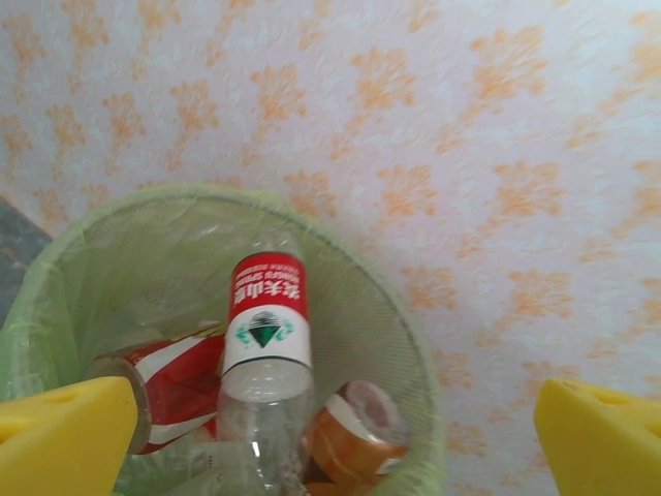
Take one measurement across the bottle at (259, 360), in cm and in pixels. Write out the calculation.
True span: about 5.7 cm
Opposite edges: (225, 357), (311, 366)
Apparent span = sqrt((311 - 225)^2 + (366 - 357)^2) = 86 px
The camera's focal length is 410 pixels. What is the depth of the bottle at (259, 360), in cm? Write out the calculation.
Distance = focal length * true span / apparent span = 410 * 5.7 / 86 = 27.2 cm
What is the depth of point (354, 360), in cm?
36.3
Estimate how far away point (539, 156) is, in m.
0.301
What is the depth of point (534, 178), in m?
0.308
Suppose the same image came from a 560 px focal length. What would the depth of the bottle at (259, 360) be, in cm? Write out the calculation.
Distance = focal length * true span / apparent span = 560 * 5.7 / 86 = 37.1 cm
